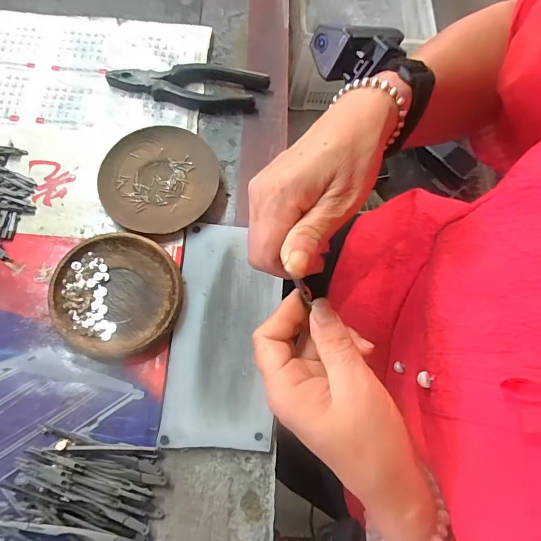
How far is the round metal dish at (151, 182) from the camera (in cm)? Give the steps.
Opposite edges: (96, 181), (220, 181)
Actual span parallel to the image plane ≈ 12.2 cm
Apparent span = 220 − 96 = 124 px
Focal length ≈ 390 px
Distance from the camera = focal length × actual span / apparent span = 390 × 12.2 / 124 = 38.4 cm
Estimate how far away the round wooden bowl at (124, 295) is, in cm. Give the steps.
Opposite edges: (47, 295), (183, 295)
Actual span parallel to the image plane ≈ 12.2 cm
Apparent span = 183 − 47 = 136 px
Distance from the camera = focal length × actual span / apparent span = 390 × 12.2 / 136 = 35.0 cm
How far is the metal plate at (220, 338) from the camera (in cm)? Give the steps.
Opposite edges: (227, 225), (213, 448)
Actual span parallel to the image plane ≈ 19.7 cm
Apparent span = √((227 − 213)² + (448 − 225)²) = 223 px
Distance from the camera = focal length × actual span / apparent span = 390 × 19.7 / 223 = 34.5 cm
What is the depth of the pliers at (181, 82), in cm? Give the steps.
Opposite edges: (105, 74), (255, 99)
Actual span parallel to the image plane ≈ 16.4 cm
Apparent span = √((255 − 105)² + (99 − 74)²) = 152 px
Distance from the camera = focal length × actual span / apparent span = 390 × 16.4 / 152 = 42.1 cm
